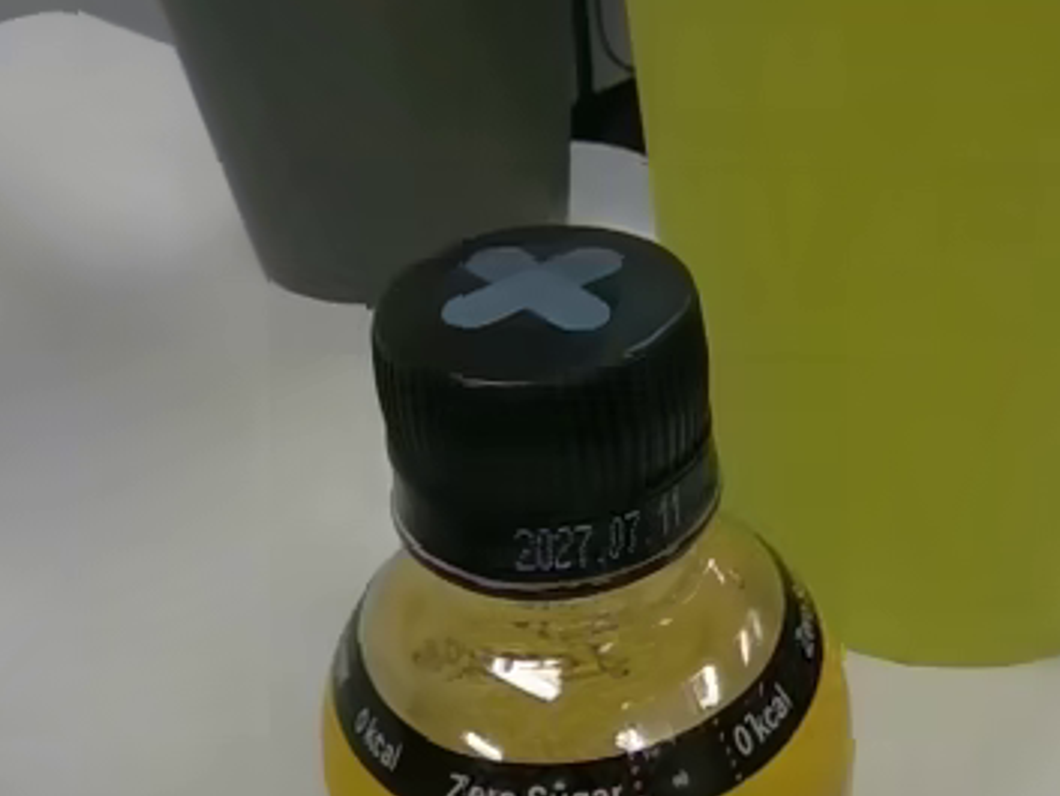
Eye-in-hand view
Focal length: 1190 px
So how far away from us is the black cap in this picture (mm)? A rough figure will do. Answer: around 97 millimetres
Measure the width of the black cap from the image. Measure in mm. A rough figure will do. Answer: around 29 millimetres
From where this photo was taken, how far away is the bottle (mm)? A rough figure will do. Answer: around 113 millimetres
